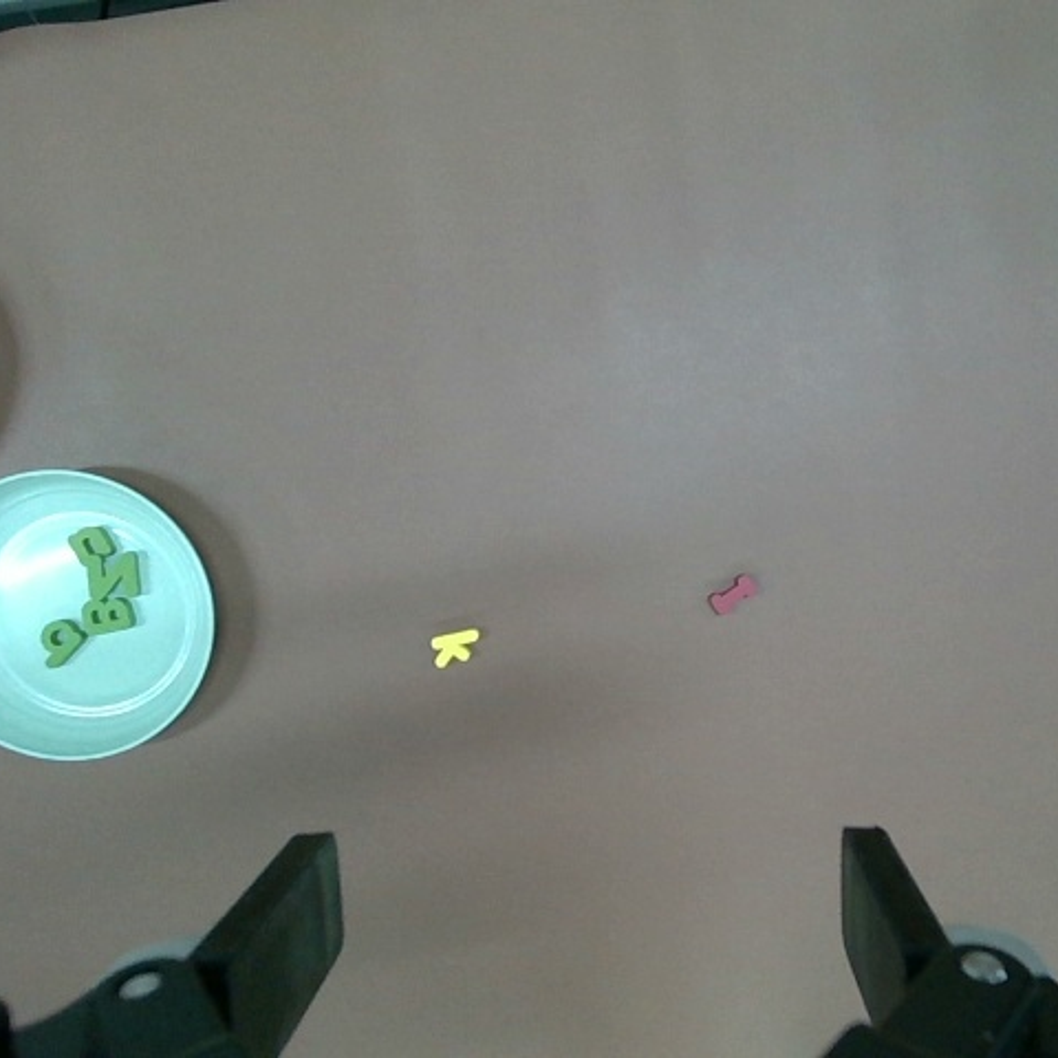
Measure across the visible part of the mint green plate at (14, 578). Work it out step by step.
Physical size ≈ 19.6 cm
Opposite edges: (77, 472), (77, 759)
Apparent size = 759 − 472 = 287 px
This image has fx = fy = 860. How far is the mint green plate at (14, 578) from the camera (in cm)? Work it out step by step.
Depth = focal length × physical size / apparent size = 860 × 19.6 / 287 = 58.7 cm
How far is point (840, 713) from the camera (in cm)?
62.2
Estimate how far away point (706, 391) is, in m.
0.59
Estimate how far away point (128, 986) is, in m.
0.10
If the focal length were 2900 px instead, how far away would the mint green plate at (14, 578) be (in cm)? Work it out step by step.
Depth = focal length × physical size / apparent size = 2900 × 19.6 / 287 = 198.0 cm
